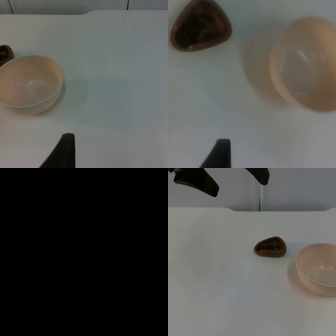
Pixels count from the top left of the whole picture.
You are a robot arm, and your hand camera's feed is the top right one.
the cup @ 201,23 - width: 9.0 cm.
